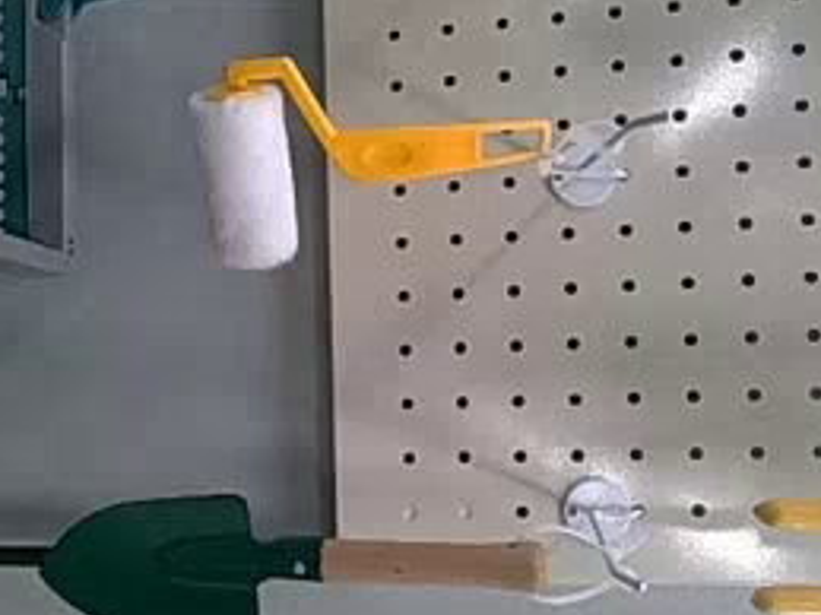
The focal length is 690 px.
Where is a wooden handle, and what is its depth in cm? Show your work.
Pixel: (381, 562)
Opposite edges: (321, 564), (546, 567)
Apparent span = √((546 − 321)² + (567 − 564)²) = 225 px
True span ≈ 8.8 cm
Depth = focal length × true span ÷ apparent span = 690 × 8.8 ÷ 225 = 27.0 cm
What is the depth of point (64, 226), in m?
0.307
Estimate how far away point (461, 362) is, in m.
0.366
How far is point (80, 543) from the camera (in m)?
0.297
